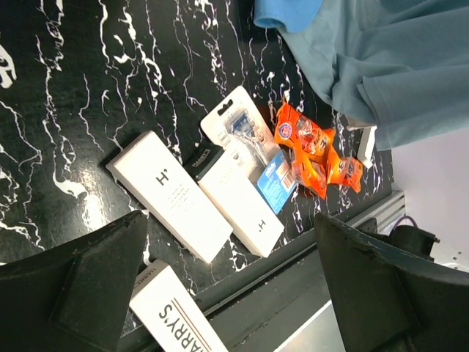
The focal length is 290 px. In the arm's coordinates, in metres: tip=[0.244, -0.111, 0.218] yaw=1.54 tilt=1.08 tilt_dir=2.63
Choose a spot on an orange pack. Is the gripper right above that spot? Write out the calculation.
Orange pack: at (294, 127)
Spot straight below the gripper: (107, 199)
Error right in the image ≈ 0.283 m
Error up in the image ≈ 0.115 m
Image right, in the arm's axes = (cos(yaw), sin(yaw)) = (cos(1.54), sin(1.54)) = (0.031, 1.000)
Image up, in the arm's axes = (-sin(yaw), cos(yaw)) = (-1.000, 0.031)
Move = error right * image right + error up * image up = 0.283 * (0.031, 1.000) + 0.115 * (-1.000, 0.031) = (-0.106, 0.287) m
Goal = tip + move = (0.244, -0.111) + (-0.106, 0.287) = (0.138, 0.176) m
Distance to move = sqrt((-0.106)^2 + 0.287^2) = 0.306 m
Lined up (within 0.02 m)? 0.306 >= 0.02, so no
